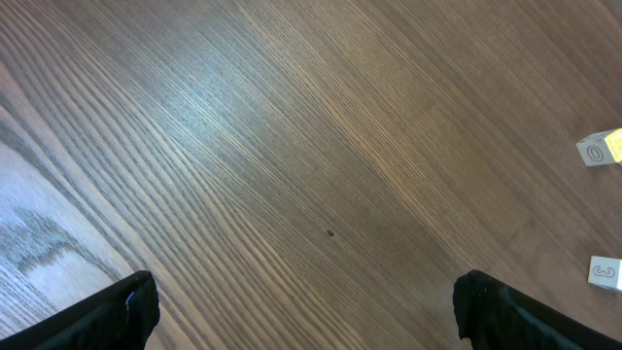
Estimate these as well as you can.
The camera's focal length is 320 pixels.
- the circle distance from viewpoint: 34.8 cm.
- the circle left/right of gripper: Right.
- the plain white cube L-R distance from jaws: Right by 31.1 cm.
